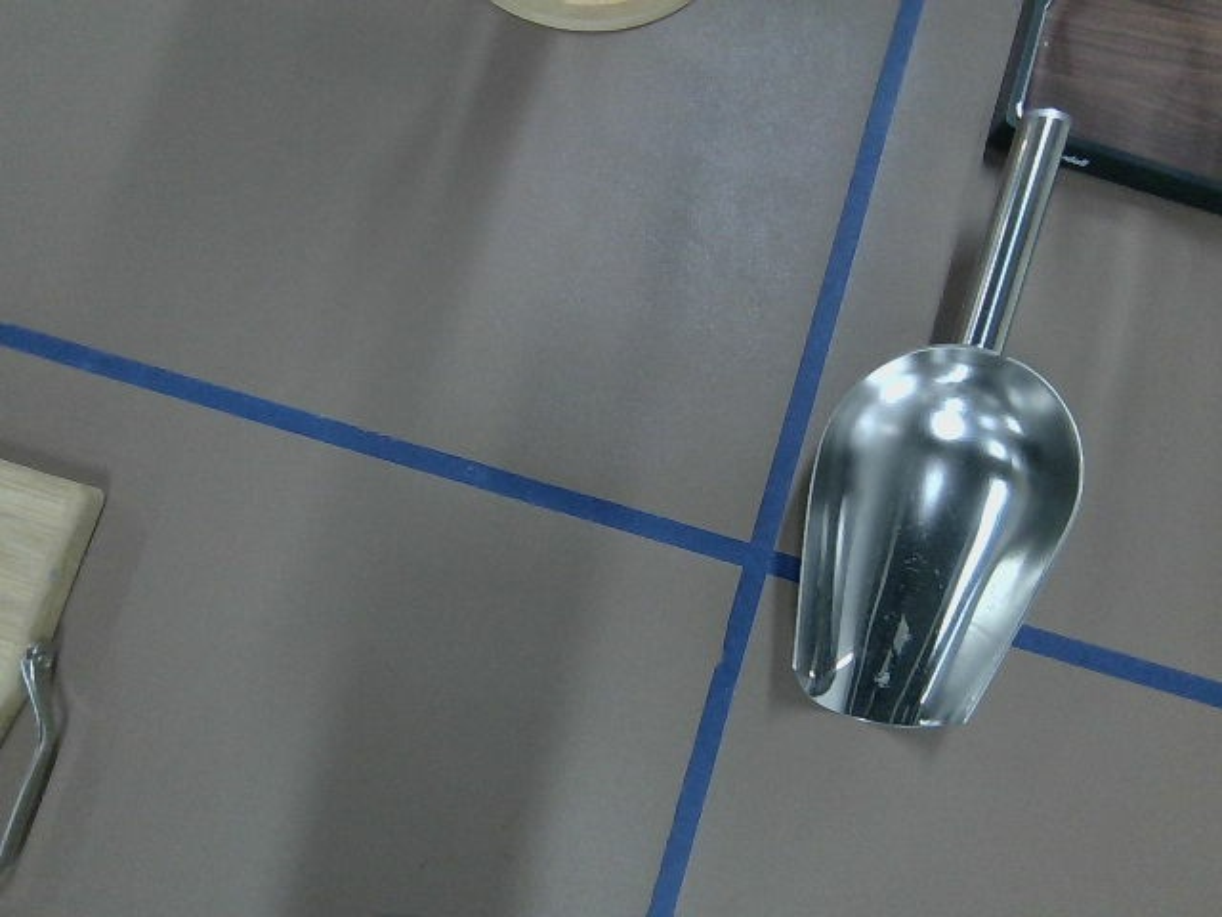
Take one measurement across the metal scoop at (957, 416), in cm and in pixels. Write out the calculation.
Real size ~ 8.2 cm
Edge pixels: (872, 375), (1079, 476)
Size in pixels = sqrt((1079 - 872)**2 + (476 - 375)**2) = 230 px
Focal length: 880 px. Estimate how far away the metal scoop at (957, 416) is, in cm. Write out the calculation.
Distance = focal length * real size / size in pixels = 880 * 8.2 / 230 = 31.4 cm
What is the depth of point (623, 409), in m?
0.365
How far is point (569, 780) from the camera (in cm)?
34.4
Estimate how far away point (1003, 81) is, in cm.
38.8
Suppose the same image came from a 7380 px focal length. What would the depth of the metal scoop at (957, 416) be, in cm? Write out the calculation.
Distance = focal length * real size / size in pixels = 7380 * 8.2 / 230 = 263.1 cm
